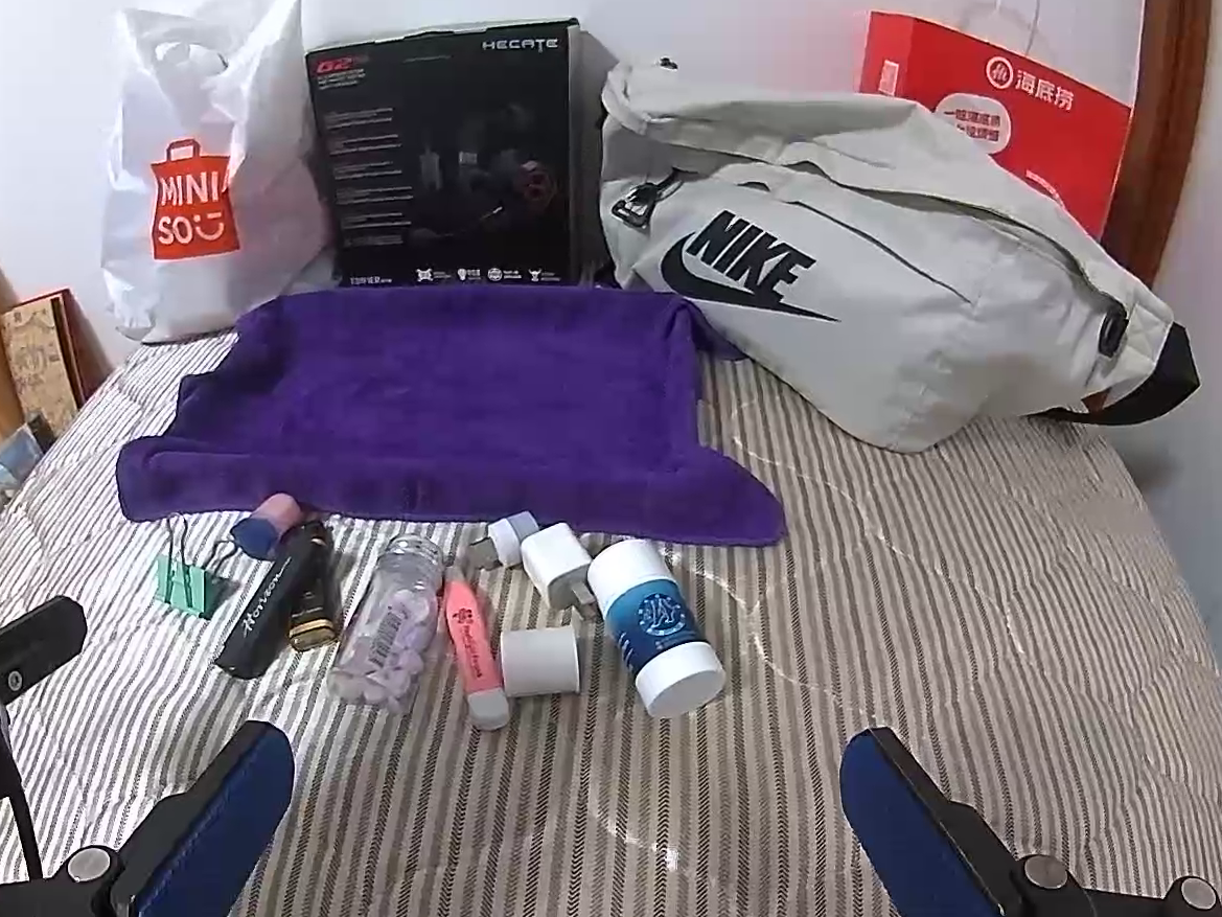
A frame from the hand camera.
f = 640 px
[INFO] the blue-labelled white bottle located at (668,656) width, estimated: 34 mm
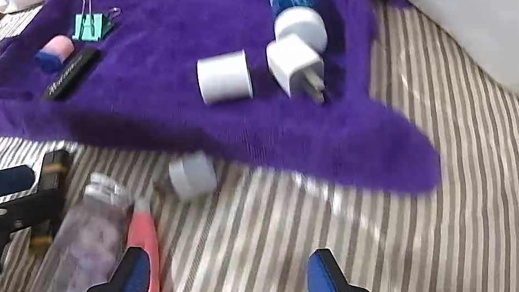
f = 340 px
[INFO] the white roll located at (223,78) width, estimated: 32 mm
